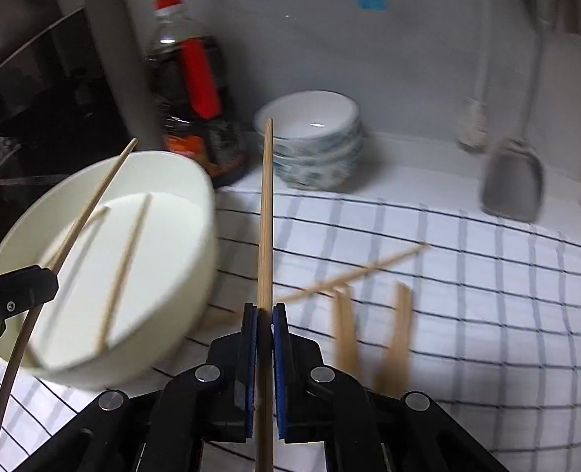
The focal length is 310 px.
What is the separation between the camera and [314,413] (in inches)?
2.68

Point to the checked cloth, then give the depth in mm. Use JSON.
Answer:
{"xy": [484, 293], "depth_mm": 255}

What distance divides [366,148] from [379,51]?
14.0cm

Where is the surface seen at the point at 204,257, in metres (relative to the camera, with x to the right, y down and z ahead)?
(-0.067, 0.017, 0.234)

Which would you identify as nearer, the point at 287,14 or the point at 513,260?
the point at 513,260

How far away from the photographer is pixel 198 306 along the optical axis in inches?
9.62

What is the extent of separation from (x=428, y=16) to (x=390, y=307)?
0.33 m

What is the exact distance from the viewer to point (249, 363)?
0.08 meters

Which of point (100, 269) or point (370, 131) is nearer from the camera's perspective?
point (100, 269)

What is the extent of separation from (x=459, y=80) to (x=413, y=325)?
0.974 feet

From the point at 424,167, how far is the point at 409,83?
121 millimetres

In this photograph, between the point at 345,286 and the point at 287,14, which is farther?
the point at 287,14

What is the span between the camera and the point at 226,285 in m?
0.29

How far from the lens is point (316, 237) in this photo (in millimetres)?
315

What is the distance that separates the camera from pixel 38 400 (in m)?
0.19

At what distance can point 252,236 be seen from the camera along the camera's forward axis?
325 millimetres

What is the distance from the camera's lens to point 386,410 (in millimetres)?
69

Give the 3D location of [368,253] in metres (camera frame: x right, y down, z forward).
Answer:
(0.078, 0.017, 0.299)
